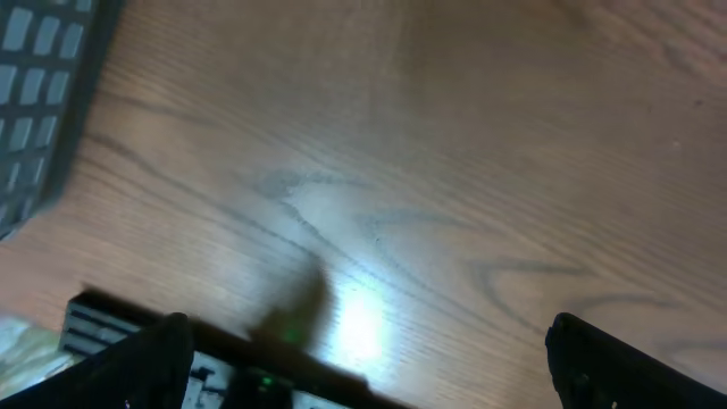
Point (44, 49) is 2.7 in above the table.
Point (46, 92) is 2.1 in above the table.
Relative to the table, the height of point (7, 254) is 0.0 in.
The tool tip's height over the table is 9.5 in.
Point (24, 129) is 2.6 in above the table.
